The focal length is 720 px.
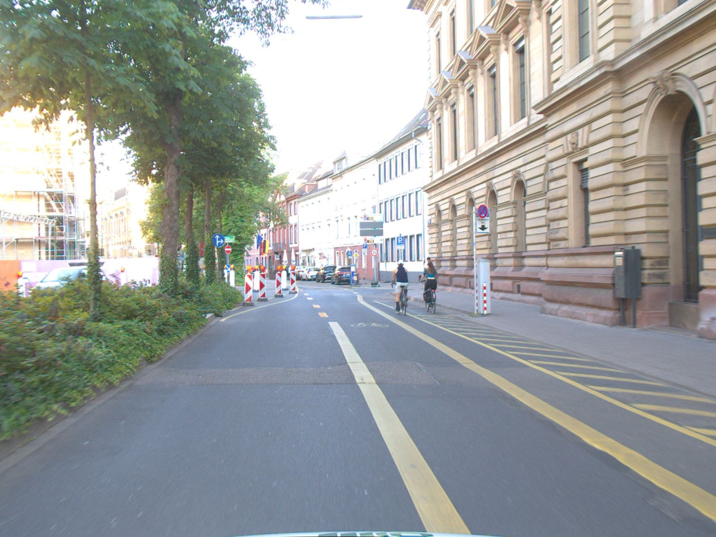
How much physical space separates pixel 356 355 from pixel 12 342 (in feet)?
21.7

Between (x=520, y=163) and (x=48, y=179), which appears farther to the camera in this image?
(x=48, y=179)

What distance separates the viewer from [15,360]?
7002 mm

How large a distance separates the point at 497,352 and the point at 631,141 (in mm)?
6639

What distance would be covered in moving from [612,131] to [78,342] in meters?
12.7

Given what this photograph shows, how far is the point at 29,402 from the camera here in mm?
6536

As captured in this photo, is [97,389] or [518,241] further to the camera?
[518,241]

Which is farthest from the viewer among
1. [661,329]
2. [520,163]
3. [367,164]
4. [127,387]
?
[367,164]

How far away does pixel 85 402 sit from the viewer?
7.66 metres

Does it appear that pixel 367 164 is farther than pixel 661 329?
Yes

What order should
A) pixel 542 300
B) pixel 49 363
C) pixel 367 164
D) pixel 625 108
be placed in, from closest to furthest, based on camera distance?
1. pixel 49 363
2. pixel 625 108
3. pixel 542 300
4. pixel 367 164

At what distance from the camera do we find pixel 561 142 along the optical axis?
20.1 metres

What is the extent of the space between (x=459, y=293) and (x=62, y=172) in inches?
1870

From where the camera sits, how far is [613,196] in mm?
16872

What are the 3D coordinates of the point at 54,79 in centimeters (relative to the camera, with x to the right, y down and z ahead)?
(-459, -272, 1077)

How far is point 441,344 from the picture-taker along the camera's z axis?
1403 cm

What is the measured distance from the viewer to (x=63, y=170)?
210 ft

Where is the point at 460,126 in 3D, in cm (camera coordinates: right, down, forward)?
(500, -662, 3545)

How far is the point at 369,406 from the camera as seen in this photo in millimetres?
7749

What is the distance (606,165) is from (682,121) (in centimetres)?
215

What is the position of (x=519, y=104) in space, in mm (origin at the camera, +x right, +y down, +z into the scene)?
(6036, -5852, 27115)

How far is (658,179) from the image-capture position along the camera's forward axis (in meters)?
15.9

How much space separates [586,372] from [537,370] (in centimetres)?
69
